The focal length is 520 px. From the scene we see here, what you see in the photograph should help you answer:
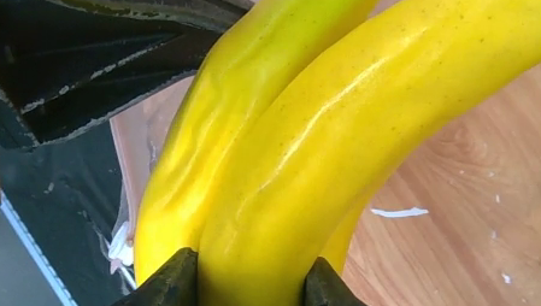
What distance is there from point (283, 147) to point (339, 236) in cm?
3.4

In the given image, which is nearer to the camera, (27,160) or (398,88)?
(398,88)

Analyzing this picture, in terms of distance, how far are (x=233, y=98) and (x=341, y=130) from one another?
0.034 metres

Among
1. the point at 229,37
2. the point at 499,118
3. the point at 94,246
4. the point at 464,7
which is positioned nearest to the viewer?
the point at 464,7

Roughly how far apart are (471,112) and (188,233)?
0.215 metres

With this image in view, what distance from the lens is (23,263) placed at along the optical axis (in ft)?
1.323

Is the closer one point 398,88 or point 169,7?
point 398,88

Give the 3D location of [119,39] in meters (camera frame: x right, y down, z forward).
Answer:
(-0.041, -0.030, 0.143)

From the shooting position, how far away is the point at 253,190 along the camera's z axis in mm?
115

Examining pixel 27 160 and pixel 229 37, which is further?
pixel 27 160

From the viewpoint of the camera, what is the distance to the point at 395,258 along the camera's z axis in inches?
12.26

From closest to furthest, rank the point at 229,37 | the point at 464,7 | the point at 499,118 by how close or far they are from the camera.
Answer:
the point at 464,7 → the point at 229,37 → the point at 499,118

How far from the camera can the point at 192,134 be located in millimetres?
137

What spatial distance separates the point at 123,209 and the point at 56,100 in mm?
227

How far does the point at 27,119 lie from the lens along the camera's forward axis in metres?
0.139

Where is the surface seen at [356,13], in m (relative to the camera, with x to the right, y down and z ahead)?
(0.021, -0.033, 0.128)

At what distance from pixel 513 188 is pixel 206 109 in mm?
221

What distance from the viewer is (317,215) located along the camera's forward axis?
114mm

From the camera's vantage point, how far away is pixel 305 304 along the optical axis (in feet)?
0.402

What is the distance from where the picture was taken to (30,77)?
0.136 metres

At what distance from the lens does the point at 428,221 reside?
30.5cm

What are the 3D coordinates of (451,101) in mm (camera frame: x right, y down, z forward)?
(37, -10, 107)

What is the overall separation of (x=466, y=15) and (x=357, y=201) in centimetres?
4.5
